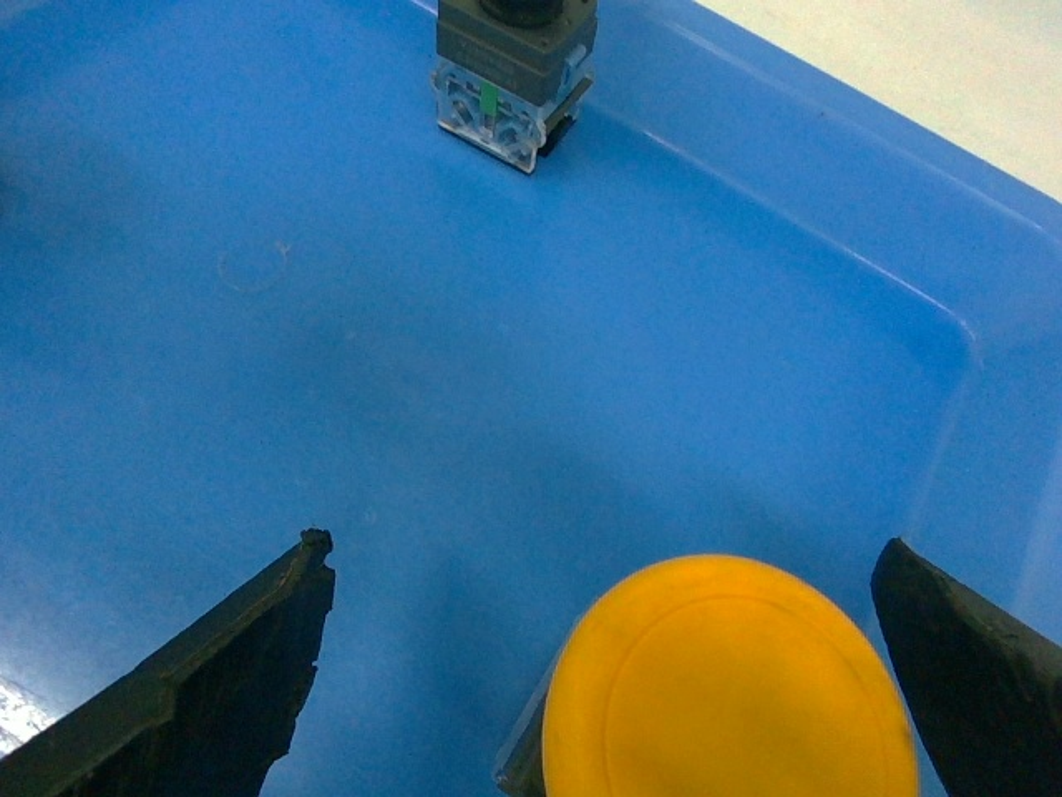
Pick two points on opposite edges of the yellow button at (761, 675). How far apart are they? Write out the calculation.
Actual size ≈ 3.6 cm
Edge pixels: (548, 675), (888, 675)
Size in the image = 888 - 548 = 340 px
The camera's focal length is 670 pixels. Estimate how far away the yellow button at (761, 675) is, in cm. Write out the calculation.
Distance = focal length × actual size / size in the image = 670 × 3.6 / 340 = 7.1 cm
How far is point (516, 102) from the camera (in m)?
0.172
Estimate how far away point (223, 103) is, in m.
0.189
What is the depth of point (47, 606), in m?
0.128
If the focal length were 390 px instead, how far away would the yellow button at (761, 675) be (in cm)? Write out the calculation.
Distance = focal length × actual size / size in the image = 390 × 3.6 / 340 = 4.1 cm
